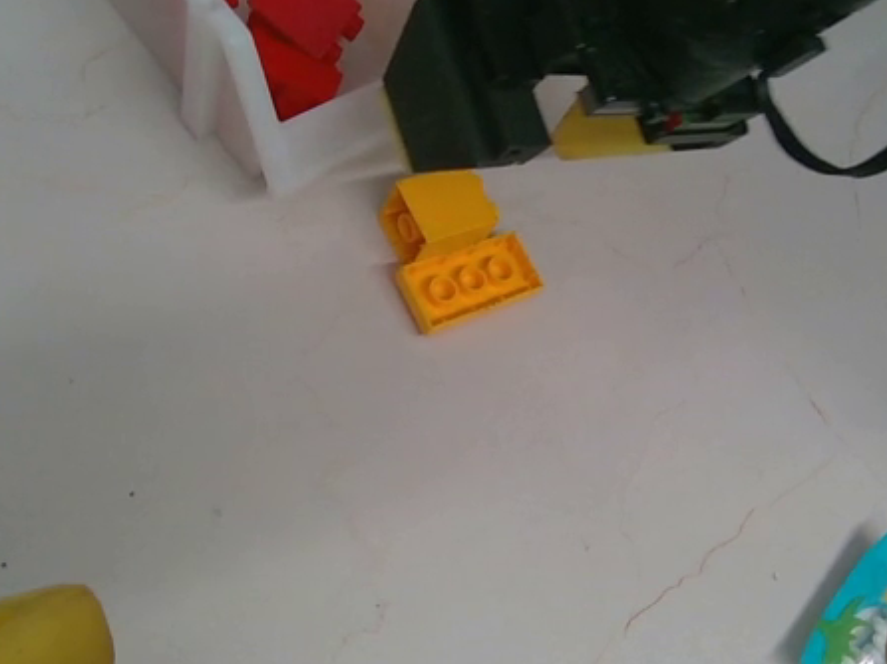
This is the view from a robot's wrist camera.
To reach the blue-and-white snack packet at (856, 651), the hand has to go right.
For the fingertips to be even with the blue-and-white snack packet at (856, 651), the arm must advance 191 millimetres.
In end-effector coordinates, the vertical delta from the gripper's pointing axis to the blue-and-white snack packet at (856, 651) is 216 millimetres down.
